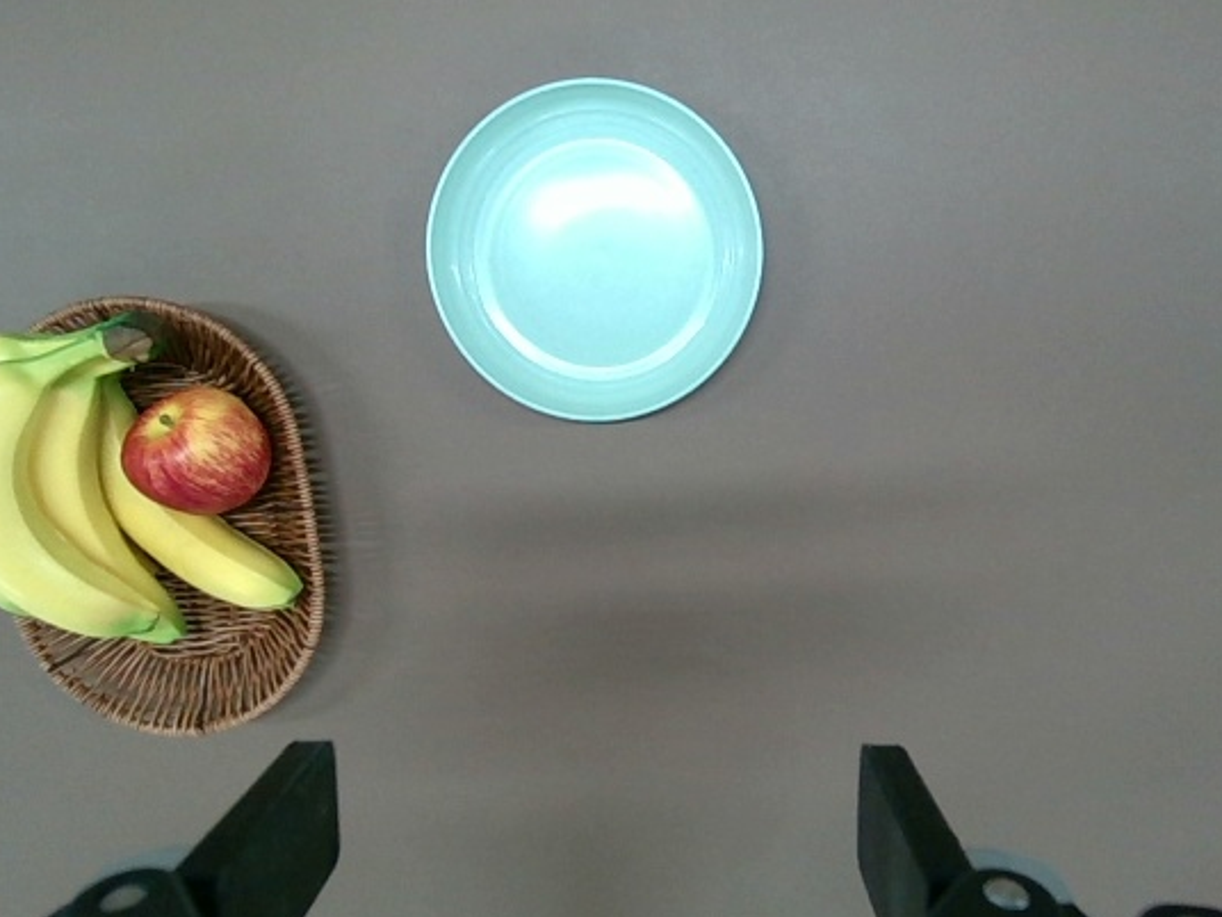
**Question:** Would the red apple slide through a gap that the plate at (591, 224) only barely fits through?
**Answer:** yes

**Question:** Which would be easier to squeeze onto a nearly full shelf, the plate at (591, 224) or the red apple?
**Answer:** the red apple

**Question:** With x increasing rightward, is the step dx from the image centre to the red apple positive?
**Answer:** no

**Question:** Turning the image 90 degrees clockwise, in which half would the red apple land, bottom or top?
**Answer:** top

